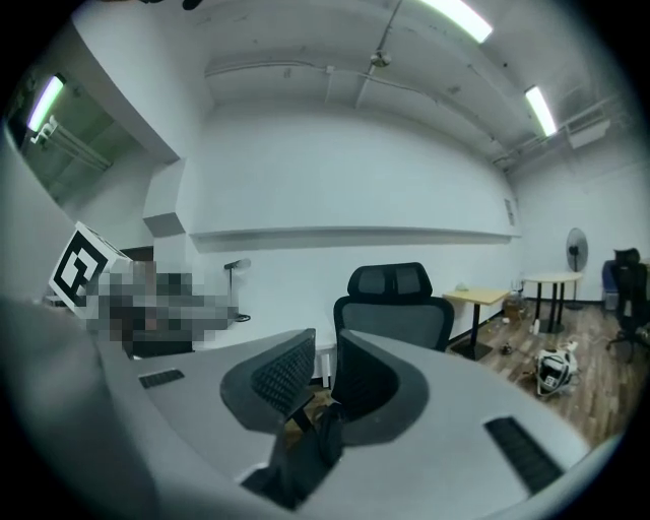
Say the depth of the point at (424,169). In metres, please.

The point at (424,169) sits about 1.445 metres away.

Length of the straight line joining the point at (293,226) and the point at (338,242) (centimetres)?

roughly 42.3 centimetres

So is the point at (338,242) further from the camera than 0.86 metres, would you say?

yep

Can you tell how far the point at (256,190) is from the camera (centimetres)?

Somewhere near 114.3 centimetres.

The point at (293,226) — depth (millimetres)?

Roughly 1172 millimetres.

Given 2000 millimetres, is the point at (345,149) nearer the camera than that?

yep

